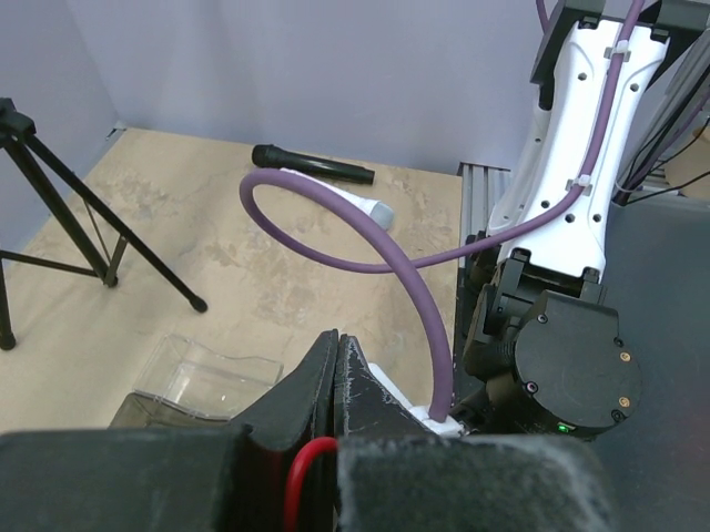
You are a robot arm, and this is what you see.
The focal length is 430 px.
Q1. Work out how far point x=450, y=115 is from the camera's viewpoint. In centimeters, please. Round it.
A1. Depth: 78 centimeters.

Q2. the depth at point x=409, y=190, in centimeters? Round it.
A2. Maybe 82 centimeters.

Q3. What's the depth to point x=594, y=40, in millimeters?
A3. About 300 millimeters.

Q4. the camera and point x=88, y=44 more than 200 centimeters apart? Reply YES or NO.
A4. NO

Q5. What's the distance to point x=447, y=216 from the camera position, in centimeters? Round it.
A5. About 78 centimeters from the camera.

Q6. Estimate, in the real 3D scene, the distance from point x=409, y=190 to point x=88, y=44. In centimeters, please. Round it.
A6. Straight line: 66 centimeters.

